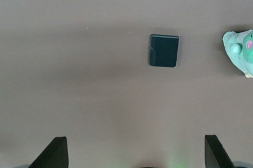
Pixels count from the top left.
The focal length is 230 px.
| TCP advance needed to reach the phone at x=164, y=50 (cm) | 44.6 |
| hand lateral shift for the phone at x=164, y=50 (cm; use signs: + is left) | -4.8 |
